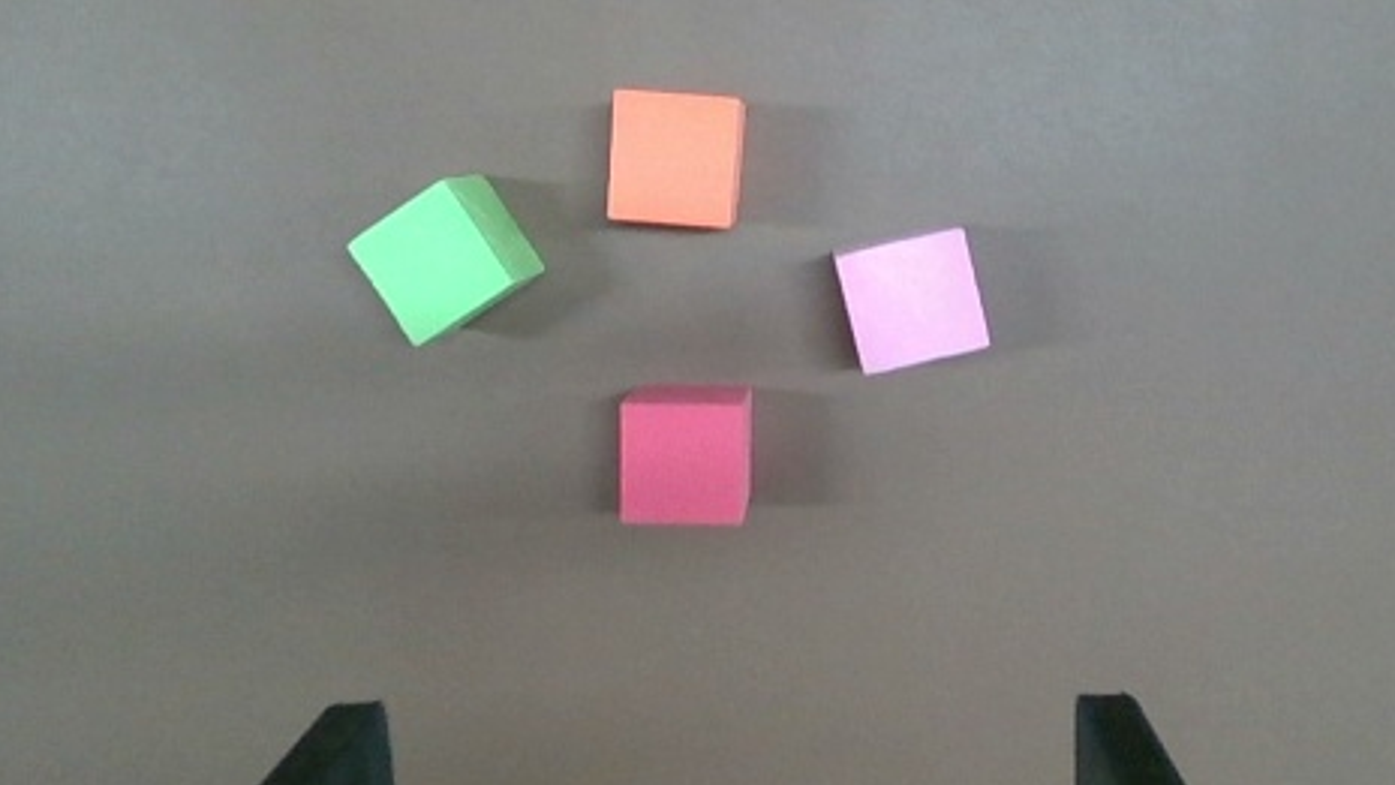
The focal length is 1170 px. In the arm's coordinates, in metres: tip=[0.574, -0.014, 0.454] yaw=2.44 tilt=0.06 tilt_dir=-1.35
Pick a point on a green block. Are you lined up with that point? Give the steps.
Green block: pixel (449, 254)
Spot straight below the gripper: (823, 332)
Offset right in the image ≈ -0.177 m
Offset up in the image ≈ 0.047 m
Image right, in the arm's axes = (cos(yaw), sin(yaw)) = (cos(2.44), sin(2.44)) = (-0.764, 0.645)
Image up, in the arm's axes = (-sin(yaw), cos(yaw)) = (-0.645, -0.764)
Move = offset right × image right + offset up × image up = -0.177 × (-0.764, 0.645) + 0.047 × (-0.645, -0.764) = (0.105, -0.150) m
Goal = tip + move = (0.574, -0.014) + (0.105, -0.150) = (0.679, -0.164) m
Distance to move = √(0.105² + (-0.150)²) = 0.183 m
Lined up (within 0.02 m)? 0.183 ≥ 0.02, so no
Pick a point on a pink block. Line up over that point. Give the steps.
Pink block: pixel (680, 434)
Spot straight below the gripper: (823, 332)
Offset right in the image ≈ -0.069 m
Offset up in the image ≈ -0.042 m
Image right, in the arm's axes = (cos(yaw), sin(yaw)) = (cos(2.44), sin(2.44)) = (-0.764, 0.645)
Image up, in the arm's axes = (-sin(yaw), cos(yaw)) = (-0.645, -0.764)
Move = offset right × image right + offset up × image up = -0.069 × (-0.764, 0.645) + (-0.042) × (-0.645, -0.764) = (0.080, -0.012) m
Goal = tip + move = (0.574, -0.014) + (0.080, -0.012) = (0.654, -0.026) m
Distance to move = √(0.080² + (-0.012)²) = 0.081 m
Lined up to begin with (within 0.02 m)? 0.081 ≥ 0.02, so no
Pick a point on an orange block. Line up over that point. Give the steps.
Orange block: pixel (674, 142)
Spot straight below the gripper: (823, 332)
Offset right in the image ≈ -0.068 m
Offset up in the image ≈ 0.098 m
Image right, in the arm's axes = (cos(yaw), sin(yaw)) = (cos(2.44), sin(2.44)) = (-0.764, 0.645)
Image up, in the arm's axes = (-sin(yaw), cos(yaw)) = (-0.645, -0.764)
Move = offset right × image right + offset up × image up = -0.068 × (-0.764, 0.645) + 0.098 × (-0.645, -0.764) = (-0.011, -0.119) m
Goal = tip + move = (0.574, -0.014) + (-0.011, -0.119) = (0.563, -0.133) m
Distance to move = √((-0.011)² + (-0.119)²) = 0.120 m
Lined up to begin with (within 0.02 m)? 0.120 ≥ 0.02, so no
